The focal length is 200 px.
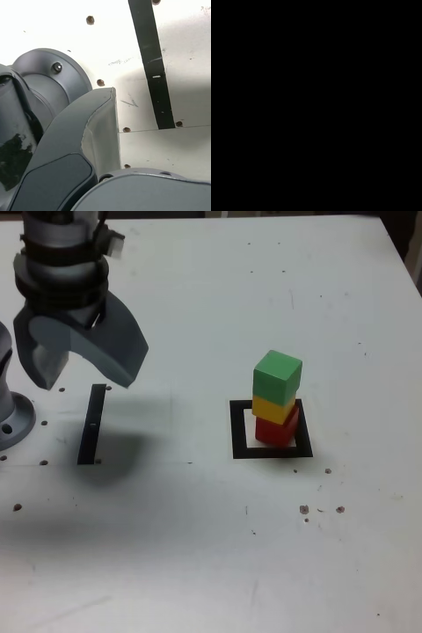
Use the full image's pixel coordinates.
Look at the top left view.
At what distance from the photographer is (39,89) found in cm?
19.7

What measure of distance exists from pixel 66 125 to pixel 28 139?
0.293 feet

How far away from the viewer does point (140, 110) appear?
23.4 centimetres

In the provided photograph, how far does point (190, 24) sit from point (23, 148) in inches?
6.99

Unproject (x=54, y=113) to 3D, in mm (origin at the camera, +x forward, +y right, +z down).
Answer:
(199, -50, 8)

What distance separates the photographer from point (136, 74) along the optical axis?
0.21 meters

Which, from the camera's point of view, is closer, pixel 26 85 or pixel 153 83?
pixel 26 85

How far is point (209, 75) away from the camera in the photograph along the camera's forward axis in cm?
19.3

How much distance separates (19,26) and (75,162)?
20.0 cm

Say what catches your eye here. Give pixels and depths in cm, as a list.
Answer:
- black strip (150, 62): 20.2 cm

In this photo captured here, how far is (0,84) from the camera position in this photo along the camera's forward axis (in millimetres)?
141

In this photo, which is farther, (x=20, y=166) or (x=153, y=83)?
(x=153, y=83)

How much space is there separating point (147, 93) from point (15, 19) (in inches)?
6.42

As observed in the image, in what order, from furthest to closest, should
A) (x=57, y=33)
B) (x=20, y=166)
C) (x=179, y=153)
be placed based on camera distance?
(x=179, y=153)
(x=57, y=33)
(x=20, y=166)

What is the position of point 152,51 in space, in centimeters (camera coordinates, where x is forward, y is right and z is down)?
(19.6, 4.7, -5.3)

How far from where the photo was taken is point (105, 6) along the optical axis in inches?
7.33

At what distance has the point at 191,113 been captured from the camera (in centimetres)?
21.8

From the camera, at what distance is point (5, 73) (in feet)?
0.47
